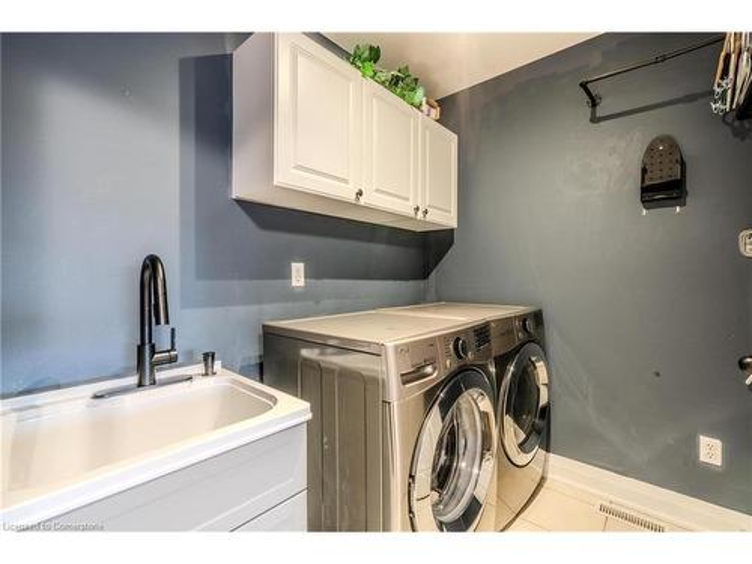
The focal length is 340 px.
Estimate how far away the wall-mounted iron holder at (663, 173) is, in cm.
162.1
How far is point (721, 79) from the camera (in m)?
1.411
